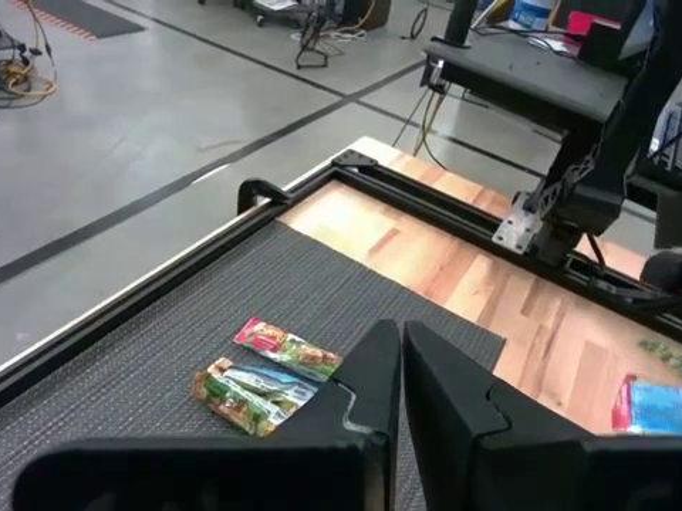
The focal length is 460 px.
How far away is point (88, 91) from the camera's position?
2.745m

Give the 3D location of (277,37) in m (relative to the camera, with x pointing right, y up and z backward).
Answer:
(-0.537, 1.860, -3.951)

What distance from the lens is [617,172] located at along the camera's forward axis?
54.9 centimetres

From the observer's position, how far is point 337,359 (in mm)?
476

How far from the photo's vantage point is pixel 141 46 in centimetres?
335.5

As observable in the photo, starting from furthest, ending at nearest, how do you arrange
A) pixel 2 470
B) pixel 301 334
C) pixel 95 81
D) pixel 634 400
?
pixel 95 81, pixel 301 334, pixel 2 470, pixel 634 400

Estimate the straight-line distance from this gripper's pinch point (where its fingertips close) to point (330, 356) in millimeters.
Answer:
379

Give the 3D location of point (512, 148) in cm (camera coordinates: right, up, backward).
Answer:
(115.3, 72.1, -305.4)

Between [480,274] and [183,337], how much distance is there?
40.1 cm

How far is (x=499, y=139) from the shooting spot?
3.127 m

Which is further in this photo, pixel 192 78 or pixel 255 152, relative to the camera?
pixel 192 78

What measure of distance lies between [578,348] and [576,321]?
0.048m

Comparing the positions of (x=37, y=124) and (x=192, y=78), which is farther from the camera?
(x=192, y=78)

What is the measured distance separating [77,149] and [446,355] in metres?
2.607

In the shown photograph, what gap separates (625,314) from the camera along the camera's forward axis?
61.8 cm

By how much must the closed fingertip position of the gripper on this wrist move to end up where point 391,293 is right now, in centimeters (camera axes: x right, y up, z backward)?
(5.1, -2.9, -48.4)

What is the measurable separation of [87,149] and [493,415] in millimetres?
2620

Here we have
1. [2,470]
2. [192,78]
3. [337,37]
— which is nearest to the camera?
[2,470]

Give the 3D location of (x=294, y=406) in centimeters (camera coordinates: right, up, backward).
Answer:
(-4.4, -14.4, -43.7)

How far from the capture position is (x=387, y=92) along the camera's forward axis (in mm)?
3420

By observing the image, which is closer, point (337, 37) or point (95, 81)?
point (95, 81)

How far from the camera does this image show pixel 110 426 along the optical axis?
16.32 inches

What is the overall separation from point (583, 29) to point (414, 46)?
3.667 metres

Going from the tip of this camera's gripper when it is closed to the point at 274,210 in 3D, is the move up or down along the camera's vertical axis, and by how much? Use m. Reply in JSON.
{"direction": "up", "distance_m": 0.085}

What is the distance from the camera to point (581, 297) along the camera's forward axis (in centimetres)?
64.0

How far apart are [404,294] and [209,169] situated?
191.5 cm

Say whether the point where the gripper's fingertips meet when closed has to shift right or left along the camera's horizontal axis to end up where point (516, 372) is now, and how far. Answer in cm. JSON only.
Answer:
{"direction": "right", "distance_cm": 18.9}
